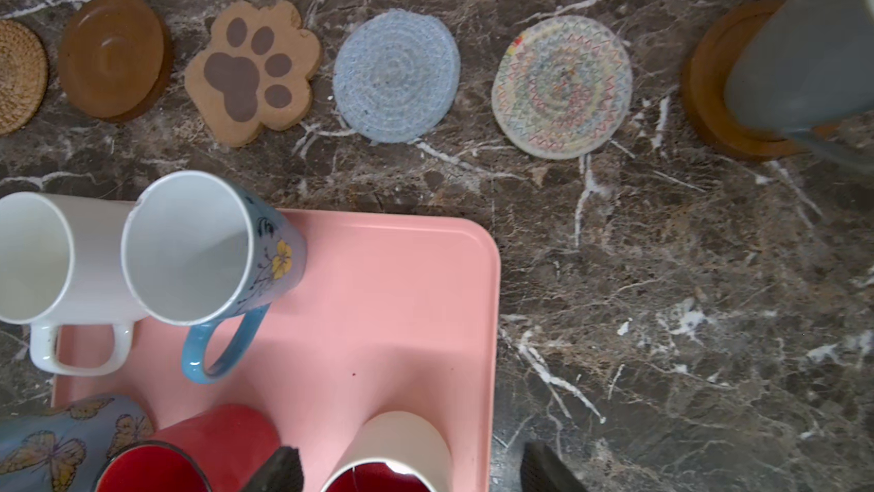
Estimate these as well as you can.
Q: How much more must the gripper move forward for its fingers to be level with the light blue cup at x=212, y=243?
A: 174mm
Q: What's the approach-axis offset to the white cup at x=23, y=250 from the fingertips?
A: 158mm
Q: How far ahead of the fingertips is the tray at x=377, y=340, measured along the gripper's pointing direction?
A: 166mm
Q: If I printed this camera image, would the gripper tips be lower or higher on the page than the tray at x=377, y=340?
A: lower
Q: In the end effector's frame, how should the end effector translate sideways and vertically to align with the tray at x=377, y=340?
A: left: 26mm, then down: 91mm
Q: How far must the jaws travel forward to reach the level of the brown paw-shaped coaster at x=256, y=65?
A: 285mm
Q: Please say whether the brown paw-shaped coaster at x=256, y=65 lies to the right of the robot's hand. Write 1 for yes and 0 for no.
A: 0
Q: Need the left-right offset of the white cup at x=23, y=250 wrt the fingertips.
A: left: 264mm
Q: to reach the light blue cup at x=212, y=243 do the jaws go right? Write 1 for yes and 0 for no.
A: 0
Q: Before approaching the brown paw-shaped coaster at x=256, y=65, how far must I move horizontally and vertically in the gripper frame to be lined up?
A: left: 132mm, then up: 97mm
